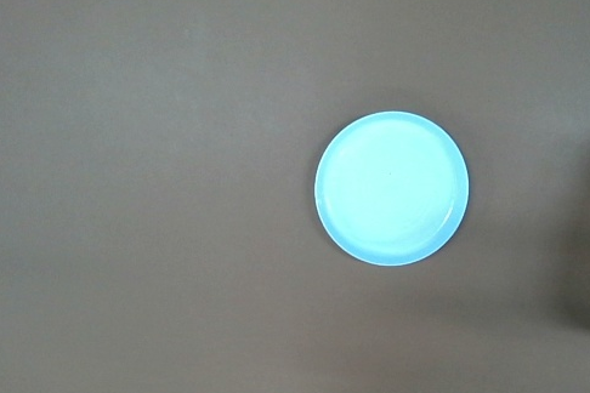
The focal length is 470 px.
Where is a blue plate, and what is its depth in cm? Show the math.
Location: (392, 177)
Opposite edges: (391, 112), (391, 265)
Apparent size = 265 - 112 = 153 px
Physical size ≈ 18.5 cm
Depth = focal length × physical size / apparent size = 470 × 18.5 / 153 = 56.8 cm
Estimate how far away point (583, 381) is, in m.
0.635
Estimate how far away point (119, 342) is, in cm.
63.9
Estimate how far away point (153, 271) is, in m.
0.617
